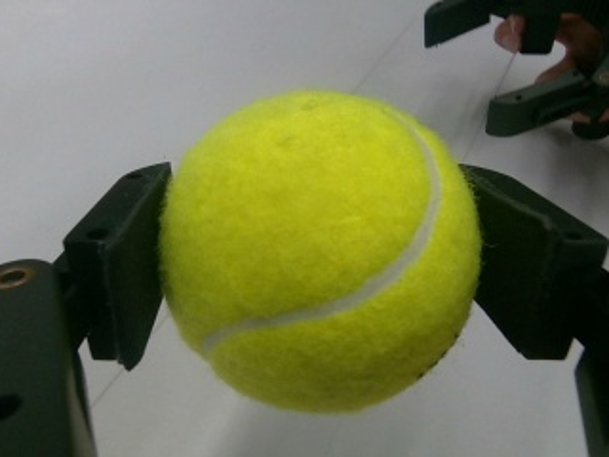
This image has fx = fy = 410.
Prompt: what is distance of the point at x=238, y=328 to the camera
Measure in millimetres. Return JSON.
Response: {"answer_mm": 60}

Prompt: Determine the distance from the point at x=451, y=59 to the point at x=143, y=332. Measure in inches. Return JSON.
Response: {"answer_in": 14.2}

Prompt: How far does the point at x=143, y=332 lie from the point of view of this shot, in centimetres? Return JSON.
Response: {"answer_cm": 8.4}

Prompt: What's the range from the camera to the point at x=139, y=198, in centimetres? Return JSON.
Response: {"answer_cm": 8.4}

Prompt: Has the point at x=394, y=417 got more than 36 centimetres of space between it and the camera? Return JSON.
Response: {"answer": false}

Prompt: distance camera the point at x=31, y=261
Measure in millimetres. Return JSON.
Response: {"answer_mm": 74}

